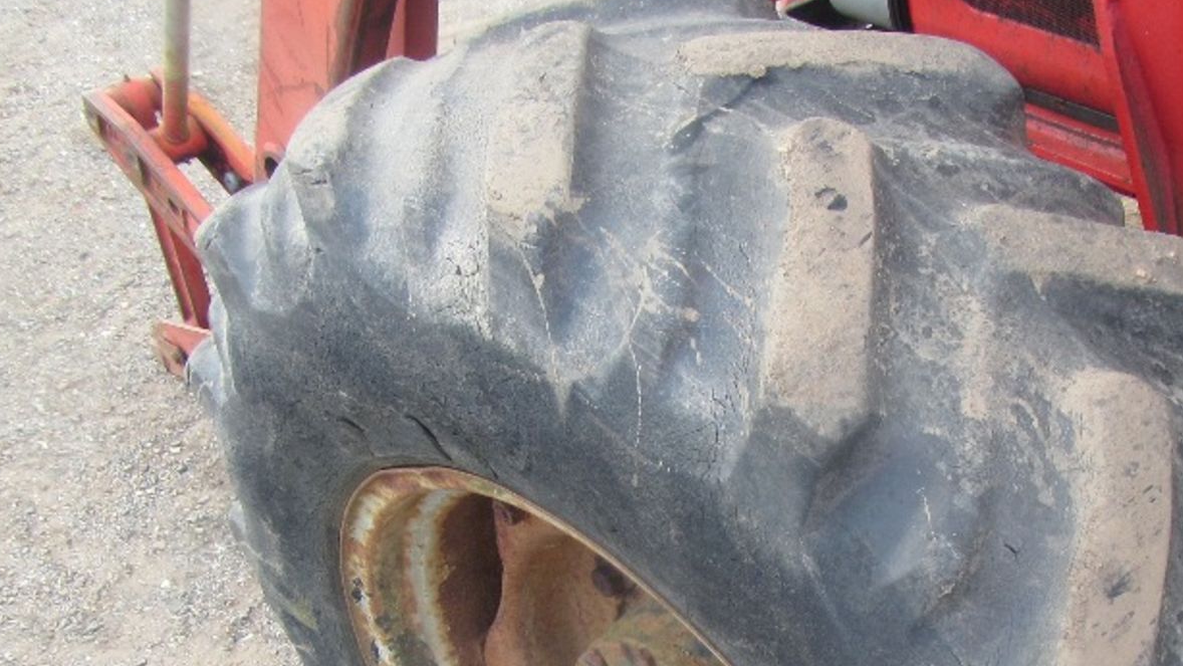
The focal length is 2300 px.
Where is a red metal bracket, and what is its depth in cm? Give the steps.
Pixel: (173, 189)
Edges: (150, 77), (181, 370)
Apparent size = √((181 - 150)² + (370 - 77)²) = 295 px
Real size ≈ 32.1 cm
Depth = focal length · real size / apparent size = 2300 · 32.1 / 295 = 250.3 cm
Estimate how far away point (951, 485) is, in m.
1.330
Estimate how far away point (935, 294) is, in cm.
136.4
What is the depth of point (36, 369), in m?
2.933
